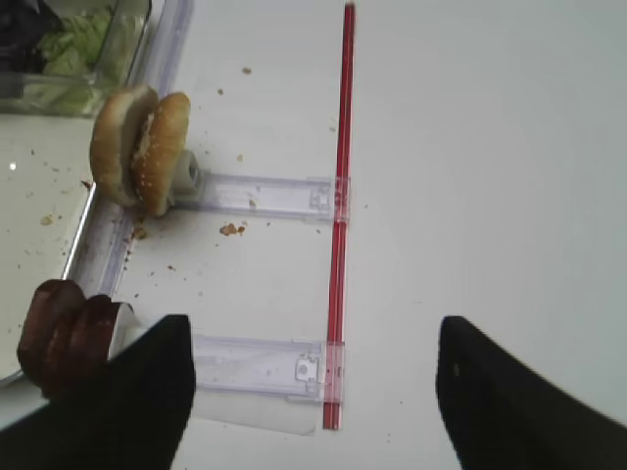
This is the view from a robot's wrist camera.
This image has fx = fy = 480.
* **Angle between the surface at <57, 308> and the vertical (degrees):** 30
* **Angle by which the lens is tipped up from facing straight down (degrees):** 26
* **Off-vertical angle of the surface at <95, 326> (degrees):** 75
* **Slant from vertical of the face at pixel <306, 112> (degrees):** 90
